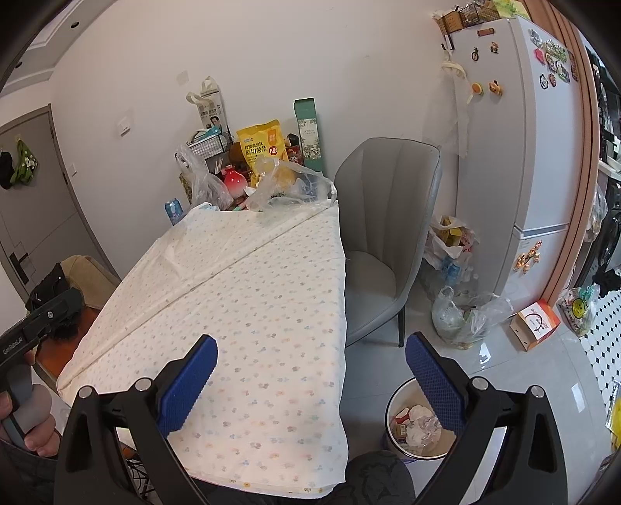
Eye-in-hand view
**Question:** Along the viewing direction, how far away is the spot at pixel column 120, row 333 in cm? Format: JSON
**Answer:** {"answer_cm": 39.6}

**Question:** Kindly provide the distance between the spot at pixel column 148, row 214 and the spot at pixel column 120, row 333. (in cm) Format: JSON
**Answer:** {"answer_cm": 117.9}

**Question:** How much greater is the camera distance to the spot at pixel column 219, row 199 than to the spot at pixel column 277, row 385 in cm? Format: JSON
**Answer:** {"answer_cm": 54.2}

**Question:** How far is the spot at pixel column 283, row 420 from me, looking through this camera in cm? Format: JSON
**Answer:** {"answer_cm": 24.9}

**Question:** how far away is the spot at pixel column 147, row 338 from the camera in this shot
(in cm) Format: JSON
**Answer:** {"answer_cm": 39.8}

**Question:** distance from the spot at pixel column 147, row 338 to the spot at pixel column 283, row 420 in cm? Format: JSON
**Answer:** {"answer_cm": 34.5}

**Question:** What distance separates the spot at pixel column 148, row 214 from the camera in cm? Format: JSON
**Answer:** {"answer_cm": 126.8}

